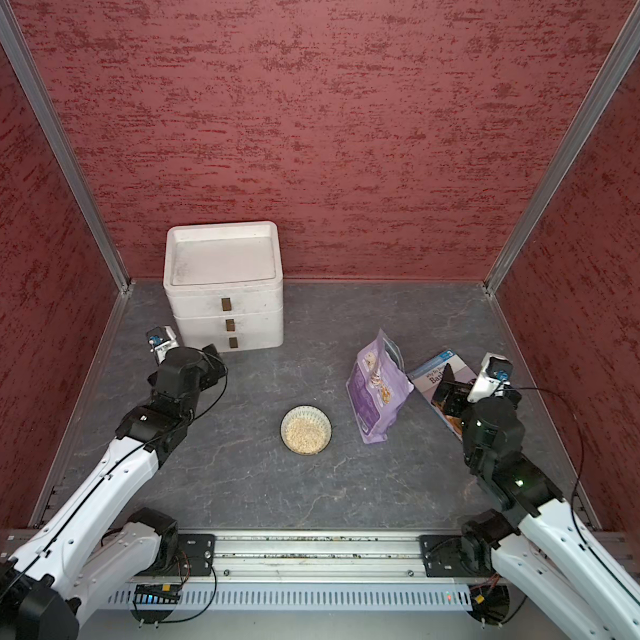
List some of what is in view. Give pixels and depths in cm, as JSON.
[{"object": "green patterned breakfast bowl", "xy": [306, 429], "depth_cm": 86.7}]
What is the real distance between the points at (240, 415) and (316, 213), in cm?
57.3
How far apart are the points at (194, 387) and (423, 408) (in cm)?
60.6
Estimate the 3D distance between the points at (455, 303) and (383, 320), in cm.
23.5
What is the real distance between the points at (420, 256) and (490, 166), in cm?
30.9
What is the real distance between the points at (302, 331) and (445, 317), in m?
0.433
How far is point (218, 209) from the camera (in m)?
1.061
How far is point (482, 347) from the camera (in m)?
1.082
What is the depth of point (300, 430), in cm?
87.1
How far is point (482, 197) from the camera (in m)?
1.036
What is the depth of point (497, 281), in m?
1.235
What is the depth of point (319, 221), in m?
1.090
